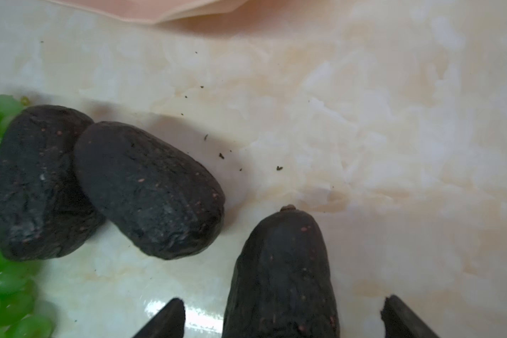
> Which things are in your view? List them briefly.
Avocados, green grapes, part of a pink object, dark crumbs, gripper tips
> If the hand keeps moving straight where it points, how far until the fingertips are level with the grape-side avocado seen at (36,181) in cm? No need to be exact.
approx. 5 centimeters
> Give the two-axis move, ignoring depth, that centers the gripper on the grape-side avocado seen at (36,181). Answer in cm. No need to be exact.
left by 13 centimeters; up by 3 centimeters
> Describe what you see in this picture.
Three dark, wrinkled avocados lie on a shiny cream marbled surface, with green grapes at the left, part of a pink object at the top, and dark gripper tips at the bottom.
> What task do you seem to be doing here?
I seem to be reaching to pick up one of the dark avocados.
